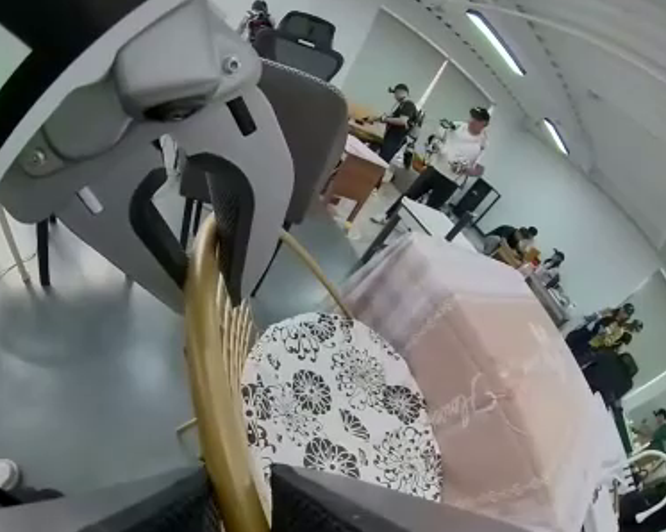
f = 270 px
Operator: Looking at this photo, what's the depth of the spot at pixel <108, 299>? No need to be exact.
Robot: Approximately 29 inches.
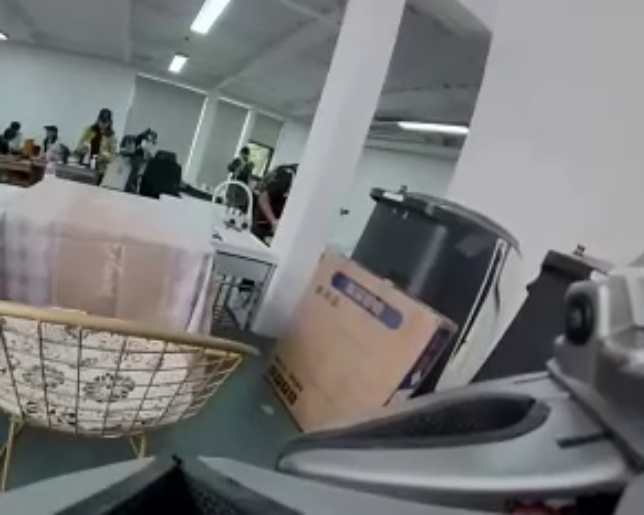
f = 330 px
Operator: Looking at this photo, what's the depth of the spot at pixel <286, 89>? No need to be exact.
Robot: Approximately 213 inches.
